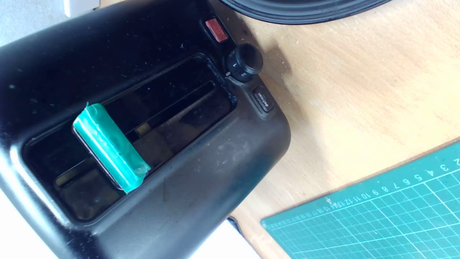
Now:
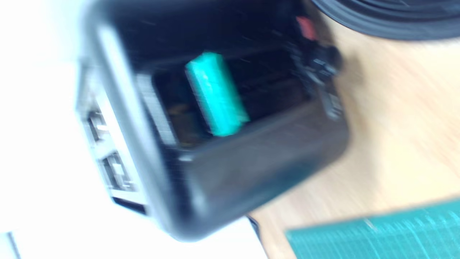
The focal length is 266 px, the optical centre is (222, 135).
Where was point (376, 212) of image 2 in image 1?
[333, 190]
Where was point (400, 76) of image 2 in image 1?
[321, 57]
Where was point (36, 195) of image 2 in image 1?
out of view
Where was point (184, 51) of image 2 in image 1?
[64, 104]
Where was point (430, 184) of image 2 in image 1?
[377, 157]
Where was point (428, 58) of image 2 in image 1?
[346, 33]
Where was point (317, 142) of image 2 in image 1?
[253, 149]
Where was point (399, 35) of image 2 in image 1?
[309, 16]
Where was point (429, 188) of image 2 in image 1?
[377, 161]
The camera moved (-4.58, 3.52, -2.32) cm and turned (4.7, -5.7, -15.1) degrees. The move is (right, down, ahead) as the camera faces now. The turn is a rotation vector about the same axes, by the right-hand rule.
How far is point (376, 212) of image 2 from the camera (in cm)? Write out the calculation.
Match in image 1: (333, 190)
Lens distortion: small
Without the rotation = (333, 190) rotated by (-4.7, 5.7, 15.1) degrees = (346, 249)
Parallax in y = 249 - 212 = 37 px
Pixels from centre = 249 - 135 = 114 px
Depth = (focal length * move down - pixels from centre * move ahead) / parallax = (266 * 3.52 - 114 * (-2.32)) / 37 = (936.32 - (-264.48)) / 37 = 1200.8 / 37 = 32.5 cm
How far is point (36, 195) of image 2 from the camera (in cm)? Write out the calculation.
Match in image 1: out of view, so can't triangulate
Estimated depth ≈ 45.6 cm
